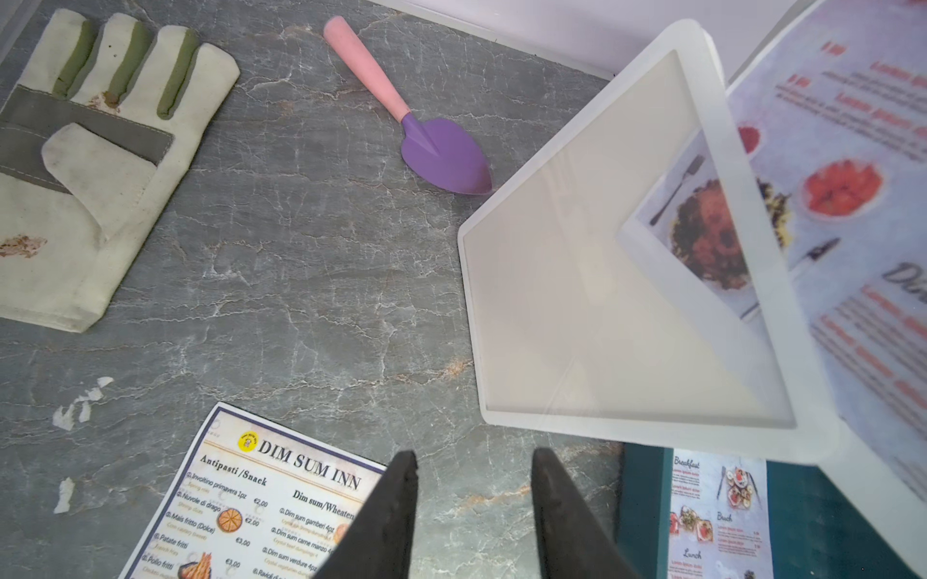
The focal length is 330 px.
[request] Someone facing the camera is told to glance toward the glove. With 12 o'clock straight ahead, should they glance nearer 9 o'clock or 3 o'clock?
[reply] 3 o'clock
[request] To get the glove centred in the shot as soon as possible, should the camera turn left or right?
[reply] left
